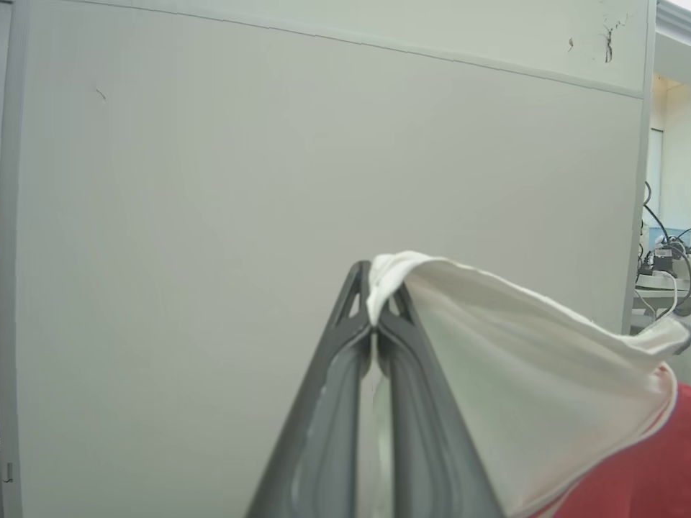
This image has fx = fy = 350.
Operator: Estimate the distance between the camera and the spot at pixel <143, 171>. Report lengths in centimeters. Digits only.
Robot: 52.5
Operator: How far apart, point to point, are the spot at pixel <21, 356> and the spot at pixel <20, 343>, in centimeters? Digits only.
Robot: 2.1
Operator: From the camera's point of view, is the spot at pixel <579, 108> more than 50 centimetres away? (Y/N)
Robot: Y.
Operator: How far is the spot at pixel <205, 308> from the spot at pixel <143, 171>, in centimeters? Digits only.
Robot: 22.6
Operator: How far is it from the spot at pixel <579, 108> over to the spot at pixel <141, 464>, in centimeters? Digits only.
Robot: 99.6
